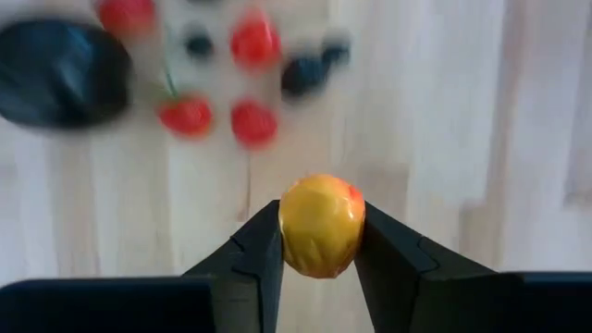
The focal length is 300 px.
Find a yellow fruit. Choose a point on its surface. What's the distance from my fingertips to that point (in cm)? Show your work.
Where the fingertips would meet: pixel (324, 217), depth ≈ 10.9 cm
Yellow fruit: pixel (321, 203), depth ≈ 8.6 cm
Forward = object depth - fingertip depth = 8.6 - 10.9 = -2.3 cm
Right of the fingertips ≈ -0.3 cm
Down from the fingertips ≈ -0.8 cm
Distance = √(forward² + right² + down²) = √((-2.3)² + (-0.3)² + (-0.8)²) = 2.5 cm
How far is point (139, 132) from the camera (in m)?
0.165
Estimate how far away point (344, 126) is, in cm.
16.2
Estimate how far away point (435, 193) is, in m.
0.167
